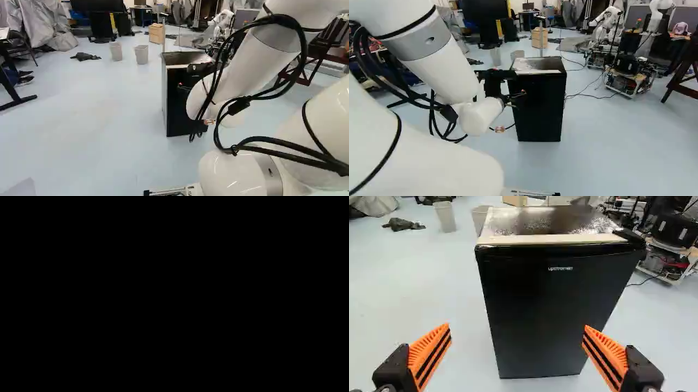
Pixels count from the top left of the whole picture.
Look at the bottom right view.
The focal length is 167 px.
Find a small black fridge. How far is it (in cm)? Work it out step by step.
Position in the image: (549, 306)
Edge pixels: (483, 294), (624, 288)
Apparent size = sqrt((624 - 483)**2 + (294 - 288)**2) = 141 px
Real size ~ 45.6 cm
Depth = focal length * real size / apparent size = 167 * 45.6 / 141 = 54.0 cm
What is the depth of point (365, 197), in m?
3.279
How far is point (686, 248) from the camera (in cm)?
133.2
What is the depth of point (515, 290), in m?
0.531
